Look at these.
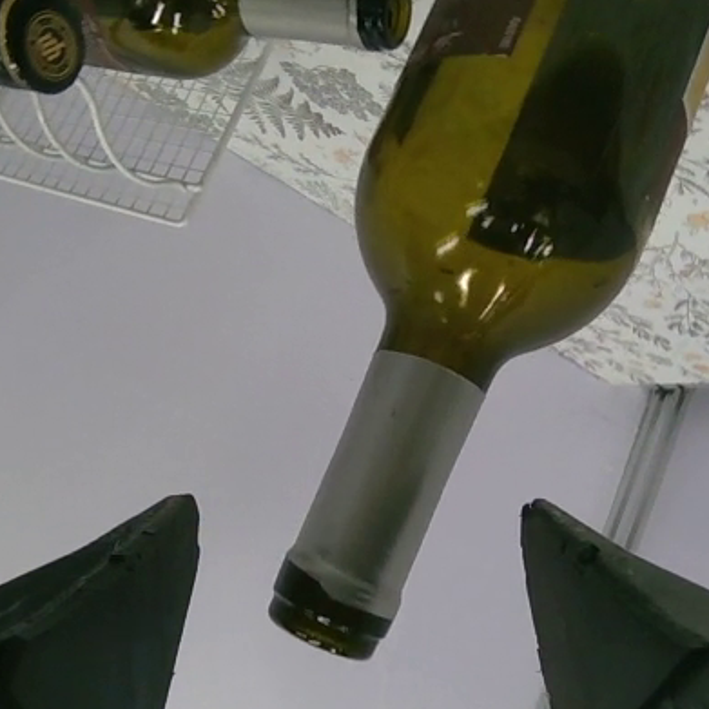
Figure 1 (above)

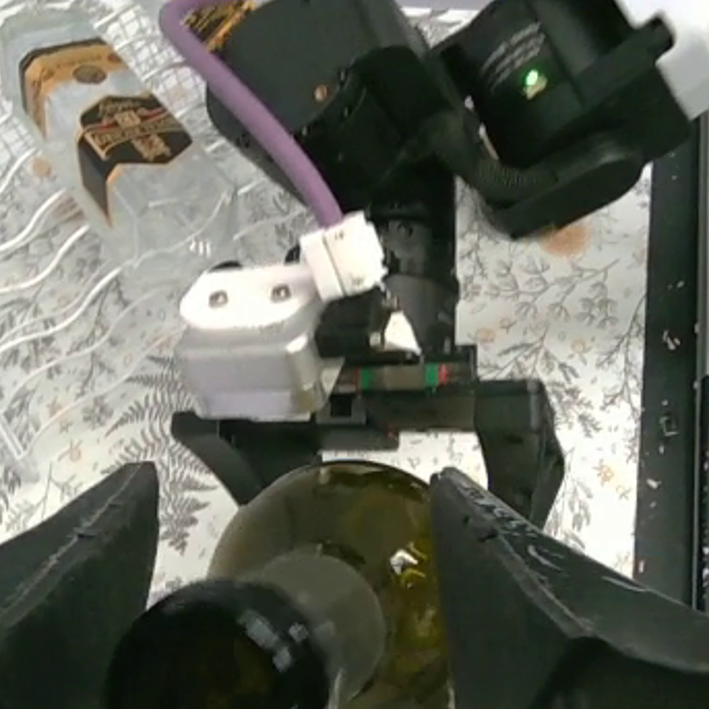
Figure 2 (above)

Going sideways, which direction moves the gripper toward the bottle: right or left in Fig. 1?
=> right
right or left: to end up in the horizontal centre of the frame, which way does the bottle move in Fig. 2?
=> right
